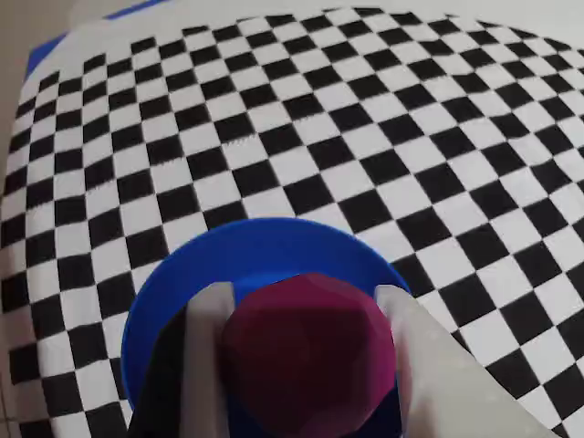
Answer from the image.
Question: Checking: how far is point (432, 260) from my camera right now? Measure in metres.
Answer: 0.216 m

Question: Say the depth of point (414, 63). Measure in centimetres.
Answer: 29.8 cm

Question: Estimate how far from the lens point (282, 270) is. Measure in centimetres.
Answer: 21.0 cm

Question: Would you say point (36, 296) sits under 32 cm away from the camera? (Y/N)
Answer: Y

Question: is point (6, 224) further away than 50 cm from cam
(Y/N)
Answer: N

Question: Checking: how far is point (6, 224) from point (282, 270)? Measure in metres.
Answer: 0.175 m

